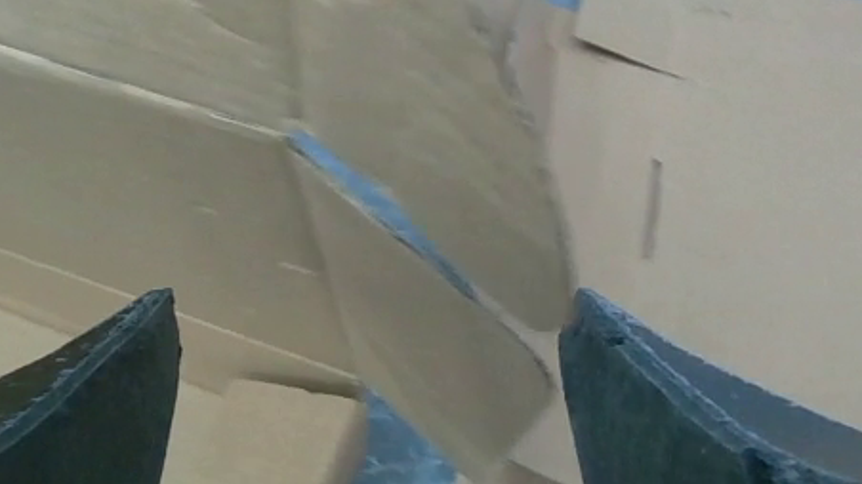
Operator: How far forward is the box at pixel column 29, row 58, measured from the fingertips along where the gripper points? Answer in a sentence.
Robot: Only counting the approach direction, the box at pixel column 29, row 58 is forward of the fingertip plane by 4.5 cm.
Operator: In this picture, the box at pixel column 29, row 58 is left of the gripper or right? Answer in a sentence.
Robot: With the gripper as reference, the box at pixel column 29, row 58 sits to the left.
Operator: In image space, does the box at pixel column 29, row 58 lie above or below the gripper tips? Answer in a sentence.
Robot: The box at pixel column 29, row 58 appears above the gripper tips in the image.
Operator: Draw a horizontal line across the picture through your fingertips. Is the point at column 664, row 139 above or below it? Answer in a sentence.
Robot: In the picture, the point at column 664, row 139 is above the fingertips.
